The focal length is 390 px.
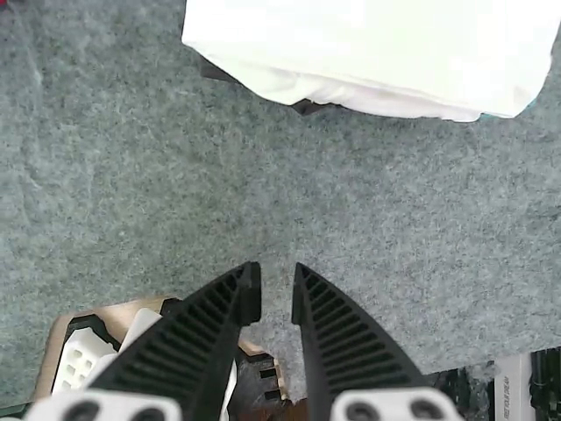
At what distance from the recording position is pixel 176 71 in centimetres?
20.5

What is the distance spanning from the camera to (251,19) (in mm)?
150

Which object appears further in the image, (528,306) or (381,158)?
(528,306)

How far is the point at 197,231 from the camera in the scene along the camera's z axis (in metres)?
0.23

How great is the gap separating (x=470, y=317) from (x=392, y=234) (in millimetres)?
85

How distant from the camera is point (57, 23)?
19.3 cm

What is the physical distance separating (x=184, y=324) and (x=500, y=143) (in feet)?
0.71

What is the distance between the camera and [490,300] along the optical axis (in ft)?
0.87

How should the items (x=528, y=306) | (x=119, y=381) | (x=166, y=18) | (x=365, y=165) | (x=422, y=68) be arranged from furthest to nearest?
1. (x=528, y=306)
2. (x=365, y=165)
3. (x=166, y=18)
4. (x=422, y=68)
5. (x=119, y=381)

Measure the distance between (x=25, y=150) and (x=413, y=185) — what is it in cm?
21.5

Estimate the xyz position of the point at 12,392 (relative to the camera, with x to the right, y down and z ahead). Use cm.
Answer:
(-17.3, 11.3, 24.4)

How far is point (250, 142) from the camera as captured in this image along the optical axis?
0.22 m

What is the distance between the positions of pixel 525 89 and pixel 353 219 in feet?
0.37

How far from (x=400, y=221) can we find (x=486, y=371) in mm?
1053

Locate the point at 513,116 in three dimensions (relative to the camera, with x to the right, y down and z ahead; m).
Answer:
(0.094, -0.040, 0.167)

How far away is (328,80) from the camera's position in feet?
0.51

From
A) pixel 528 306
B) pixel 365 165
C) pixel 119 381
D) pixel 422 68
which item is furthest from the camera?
pixel 528 306

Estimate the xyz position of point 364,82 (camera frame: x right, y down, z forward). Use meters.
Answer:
(0.029, -0.050, 0.152)

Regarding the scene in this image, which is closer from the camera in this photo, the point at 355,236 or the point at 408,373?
the point at 408,373

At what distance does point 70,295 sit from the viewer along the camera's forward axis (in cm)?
23.1

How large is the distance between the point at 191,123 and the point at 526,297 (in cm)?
24.4

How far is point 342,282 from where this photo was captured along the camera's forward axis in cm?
24.9

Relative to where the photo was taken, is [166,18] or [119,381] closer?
[119,381]
